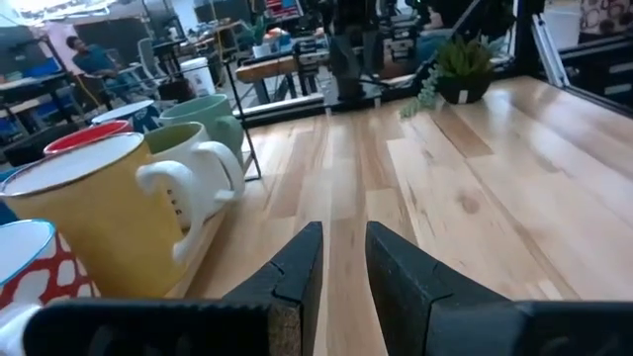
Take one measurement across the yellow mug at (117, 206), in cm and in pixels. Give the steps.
Physical size ≈ 13.2 cm
Opposite edges: (61, 153), (185, 269)
Apparent size = √((185 - 61)² + (269 - 153)²) = 170 px
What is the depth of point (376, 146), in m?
0.519
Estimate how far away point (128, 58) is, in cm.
410.0
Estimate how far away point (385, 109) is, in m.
0.666
